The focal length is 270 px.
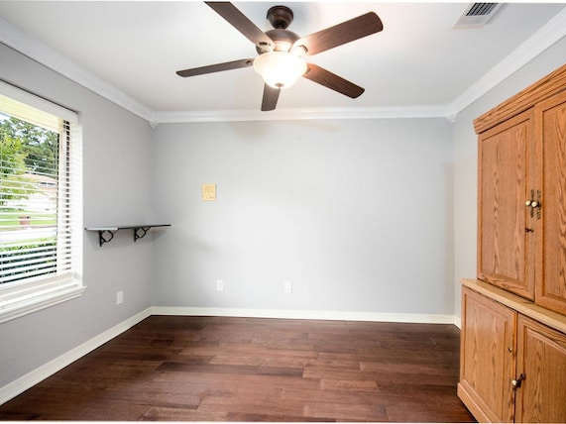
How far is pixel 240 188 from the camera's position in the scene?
3.16 m

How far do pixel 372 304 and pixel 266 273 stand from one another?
1.24 m

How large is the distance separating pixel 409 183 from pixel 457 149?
0.59m

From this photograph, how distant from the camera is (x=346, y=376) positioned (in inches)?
78.2

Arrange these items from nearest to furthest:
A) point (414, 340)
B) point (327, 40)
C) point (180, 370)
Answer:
point (327, 40) < point (180, 370) < point (414, 340)

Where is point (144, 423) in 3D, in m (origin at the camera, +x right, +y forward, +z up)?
(-0.76, 1.52, -1.16)

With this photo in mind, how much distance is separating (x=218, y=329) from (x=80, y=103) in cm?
242

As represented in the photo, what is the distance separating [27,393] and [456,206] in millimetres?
3888

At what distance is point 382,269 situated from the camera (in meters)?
2.96

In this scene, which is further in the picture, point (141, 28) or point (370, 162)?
point (370, 162)

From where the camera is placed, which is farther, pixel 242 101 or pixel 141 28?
pixel 242 101

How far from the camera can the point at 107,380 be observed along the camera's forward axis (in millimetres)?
1992

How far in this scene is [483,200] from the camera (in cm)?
159

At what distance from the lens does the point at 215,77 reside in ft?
7.79

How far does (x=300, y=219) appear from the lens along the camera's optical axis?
307 centimetres

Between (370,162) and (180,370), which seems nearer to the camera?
(180,370)

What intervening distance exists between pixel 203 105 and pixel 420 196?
2.58 metres

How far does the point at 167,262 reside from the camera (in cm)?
324

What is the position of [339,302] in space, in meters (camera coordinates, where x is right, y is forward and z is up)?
(0.64, 3.02, -1.02)

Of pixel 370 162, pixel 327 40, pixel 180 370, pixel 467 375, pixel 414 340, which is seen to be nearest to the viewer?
pixel 327 40

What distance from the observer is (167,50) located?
2.00m

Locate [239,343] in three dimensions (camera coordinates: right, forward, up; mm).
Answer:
(-397, 2516, -1215)

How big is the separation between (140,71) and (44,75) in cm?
64
